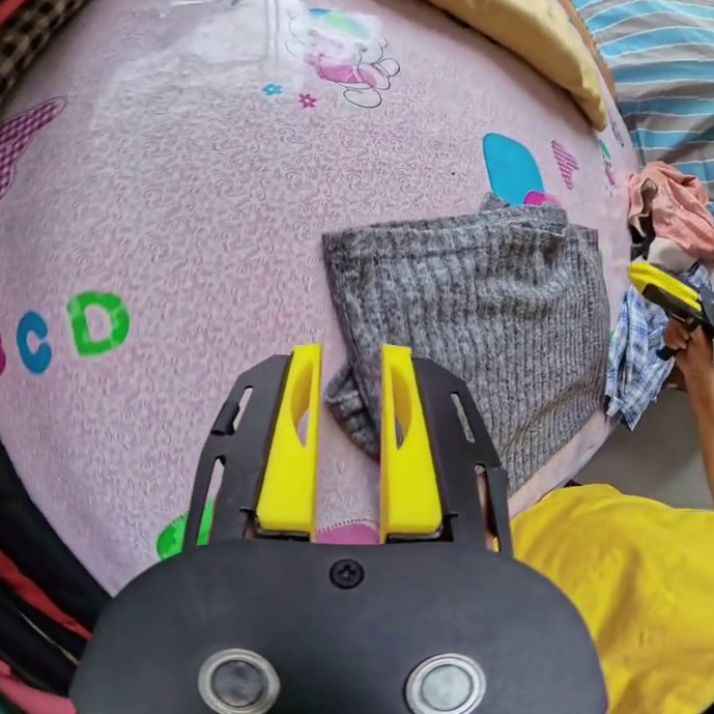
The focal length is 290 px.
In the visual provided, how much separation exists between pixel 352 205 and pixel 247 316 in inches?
4.15

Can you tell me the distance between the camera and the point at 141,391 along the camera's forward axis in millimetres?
142

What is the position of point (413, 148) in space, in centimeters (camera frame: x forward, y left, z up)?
(20.3, -5.0, 17.1)

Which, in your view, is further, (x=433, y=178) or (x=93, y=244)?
(x=433, y=178)

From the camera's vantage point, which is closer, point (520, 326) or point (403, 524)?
point (403, 524)

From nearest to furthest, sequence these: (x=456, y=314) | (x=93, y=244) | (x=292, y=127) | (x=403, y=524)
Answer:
1. (x=403, y=524)
2. (x=93, y=244)
3. (x=292, y=127)
4. (x=456, y=314)

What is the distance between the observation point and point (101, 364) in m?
0.126

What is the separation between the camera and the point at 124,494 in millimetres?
136

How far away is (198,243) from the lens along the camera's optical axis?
150 millimetres

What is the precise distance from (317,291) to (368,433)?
10.5 centimetres

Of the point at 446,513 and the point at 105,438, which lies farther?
the point at 105,438

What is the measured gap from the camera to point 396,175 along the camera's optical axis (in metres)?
0.200

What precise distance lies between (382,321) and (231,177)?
13.6 cm

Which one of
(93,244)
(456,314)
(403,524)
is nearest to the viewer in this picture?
(403,524)

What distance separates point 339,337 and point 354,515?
0.152 meters

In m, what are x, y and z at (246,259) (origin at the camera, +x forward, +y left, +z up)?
(0.164, 0.067, 0.060)

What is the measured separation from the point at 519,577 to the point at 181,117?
26.1 centimetres

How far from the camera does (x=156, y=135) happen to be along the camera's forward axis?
123 mm

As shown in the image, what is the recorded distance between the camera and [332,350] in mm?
197

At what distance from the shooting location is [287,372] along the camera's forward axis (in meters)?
0.103

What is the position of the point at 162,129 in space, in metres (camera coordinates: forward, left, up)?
(0.124, 0.121, 0.145)

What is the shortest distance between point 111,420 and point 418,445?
169mm

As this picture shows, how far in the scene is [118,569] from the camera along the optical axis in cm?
13.3
